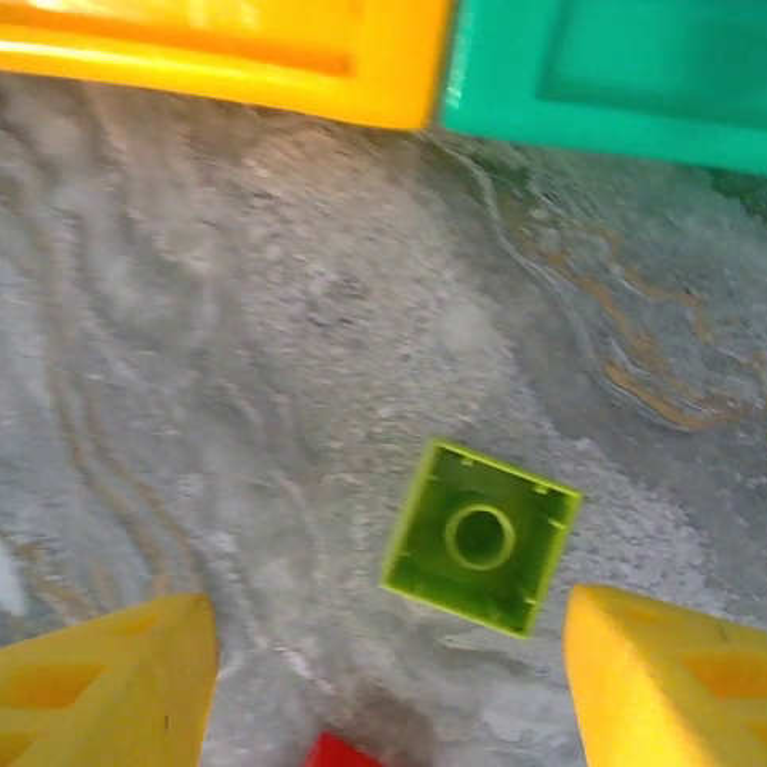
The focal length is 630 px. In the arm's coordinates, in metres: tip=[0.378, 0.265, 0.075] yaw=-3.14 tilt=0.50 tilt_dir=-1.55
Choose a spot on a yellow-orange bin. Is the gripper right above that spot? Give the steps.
Yellow-orange bin: at (192, 48)
Where the gripper would land: (392, 572)
Gap right in the picture ≈ -0.034 m
Gap up in the picture ≈ 0.097 m
Picture right, in the arm's axes = (cos(yaw), sin(yaw)) = (cos(-3.14), sin(-3.14)) = (-1.000, -0.002)
Picture up, in the arm's axes = (-sin(yaw), cos(yaw)) = (0.002, -1.000)
Move = gap right · picture right + gap up · picture up = -0.034 · (-1.000, -0.002) + 0.097 · (0.002, -1.000) = (0.034, -0.097) m
Target = tip + move = (0.378, 0.265) + (0.034, -0.097) = (0.412, 0.168) m
Distance to move = √(0.034² + (-0.097)²) = 0.103 m
Lined up (within 0.02 m)? 0.103 ≥ 0.02, so no
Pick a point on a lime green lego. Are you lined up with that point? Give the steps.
Lime green lego: at (481, 539)
Where the gripper would land: (392, 572)
Gap right in the picture ≈ 0.018 m
Gap up in the picture ≈ 0.005 m
Picture right, in the arm's axes = (cos(yaw), sin(yaw)) = (cos(-3.14), sin(-3.14)) = (-1.000, -0.002)
Picture up, in the arm's axes = (-sin(yaw), cos(yaw)) = (0.002, -1.000)
Move = gap right · picture right + gap up · picture up = 0.018 · (-1.000, -0.002) + 0.005 · (0.002, -1.000) = (-0.018, -0.005) m
Target = tip + move = (0.378, 0.265) + (-0.018, -0.005) = (0.360, 0.260) m
Distance to move = √((-0.018)² + (-0.005)²) = 0.019 m
Lined up (within 0.02 m)? 0.019 < 0.02, so yes
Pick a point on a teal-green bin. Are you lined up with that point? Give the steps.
Teal-green bin: at (670, 72)
Where the gripper would land: (392, 572)
Gap right in the picture ≈ 0.049 m
Gap up in the picture ≈ 0.088 m
Picture right, in the arm's axes = (cos(yaw), sin(yaw)) = (cos(-3.14), sin(-3.14)) = (-1.000, -0.002)
Picture up, in the arm's axes = (-sin(yaw), cos(yaw)) = (0.002, -1.000)
Move = gap right · picture right + gap up · picture up = 0.049 · (-1.000, -0.002) + 0.088 · (0.002, -1.000) = (-0.049, -0.088) m
Target = tip + move = (0.378, 0.265) + (-0.049, -0.088) = (0.329, 0.177) m
Distance to move = √((-0.049)² + (-0.088)²) = 0.101 m
Lined up (within 0.02 m)? 0.101 ≥ 0.02, so no
